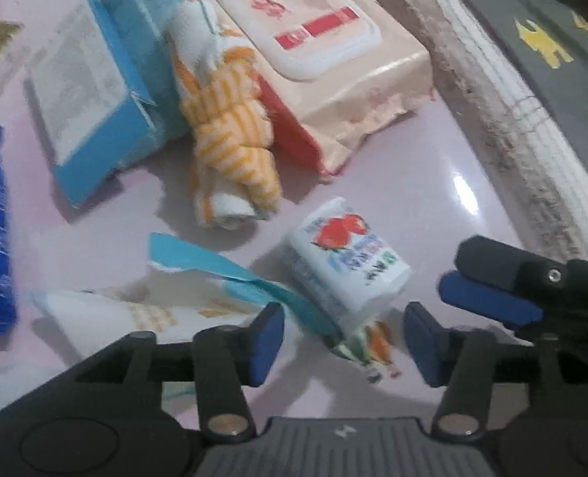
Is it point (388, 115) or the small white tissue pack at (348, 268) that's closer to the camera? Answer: small white tissue pack at (348, 268)
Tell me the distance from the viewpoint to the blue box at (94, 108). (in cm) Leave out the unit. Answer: 19.0
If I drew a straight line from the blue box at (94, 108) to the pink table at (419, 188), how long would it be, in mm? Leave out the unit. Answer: 224
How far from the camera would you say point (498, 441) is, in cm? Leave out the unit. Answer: 5.1
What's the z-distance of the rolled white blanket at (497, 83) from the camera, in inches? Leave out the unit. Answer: 10.8
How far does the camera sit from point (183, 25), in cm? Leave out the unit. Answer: 19.8
